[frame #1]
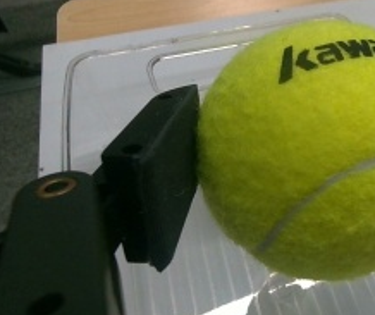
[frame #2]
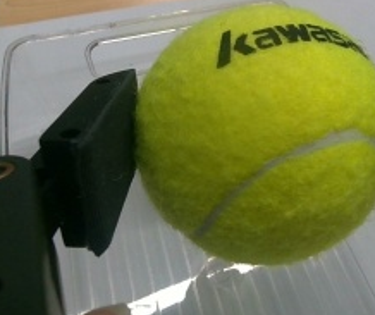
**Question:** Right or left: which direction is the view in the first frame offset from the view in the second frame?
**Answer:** left

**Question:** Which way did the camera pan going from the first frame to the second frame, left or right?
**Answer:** right

